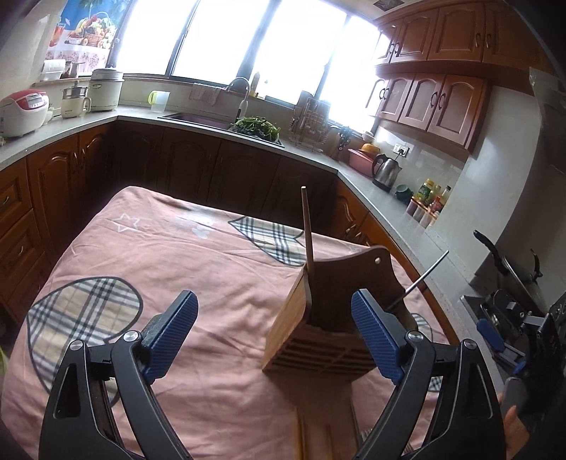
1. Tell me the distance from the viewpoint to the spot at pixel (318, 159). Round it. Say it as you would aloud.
One hundred thirty-four centimetres.
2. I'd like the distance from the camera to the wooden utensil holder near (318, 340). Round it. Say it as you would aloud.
Nineteen centimetres.
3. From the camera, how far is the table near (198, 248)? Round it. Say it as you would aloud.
Thirty-eight centimetres.
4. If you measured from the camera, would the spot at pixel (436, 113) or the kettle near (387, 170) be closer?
The spot at pixel (436, 113).
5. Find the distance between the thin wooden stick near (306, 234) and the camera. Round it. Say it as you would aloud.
Twenty centimetres.
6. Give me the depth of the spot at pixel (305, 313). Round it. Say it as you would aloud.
Eighteen centimetres.
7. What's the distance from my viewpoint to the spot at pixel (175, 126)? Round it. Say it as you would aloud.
One hundred three centimetres.
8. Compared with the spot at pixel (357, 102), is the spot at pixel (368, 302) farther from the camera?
No.
